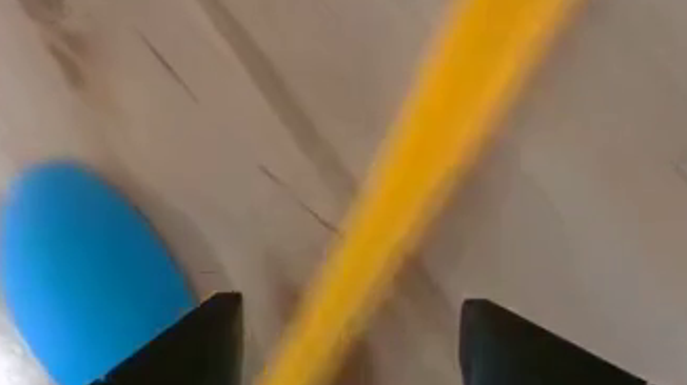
### In a pixel editor, which arrow, right or left, would you hold to drag a marker placed on the yellow spatula located at (x=441, y=152) over to the blue spatula located at (x=85, y=266)?
Left.

### If a divider is placed between the blue spatula located at (x=85, y=266) and the yellow spatula located at (x=441, y=152), on which side of it in the image does the blue spatula located at (x=85, y=266) end up, left or right?
Left.

